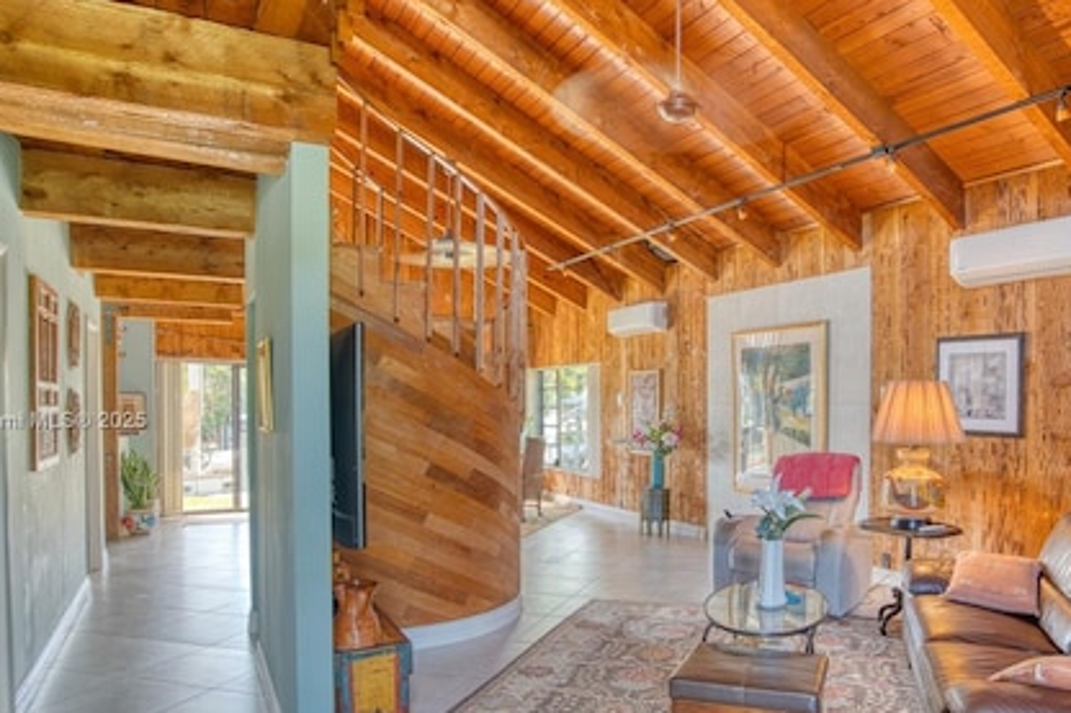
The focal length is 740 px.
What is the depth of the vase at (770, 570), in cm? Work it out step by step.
Endpoints: (768, 538), (773, 610)
True size ~ 33.0 cm
Apparent size = sqrt((773 - 768)**2 + (610 - 538)**2) = 72 px
Distance = focal length * true size / apparent size = 740 * 33.0 / 72 = 339.2 cm
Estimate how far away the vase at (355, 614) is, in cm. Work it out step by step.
Endpoints: (358, 577), (358, 649)
True size ~ 30.9 cm
Apparent size = 649 - 577 = 72 px
Distance = focal length * true size / apparent size = 740 * 30.9 / 72 = 317.6 cm
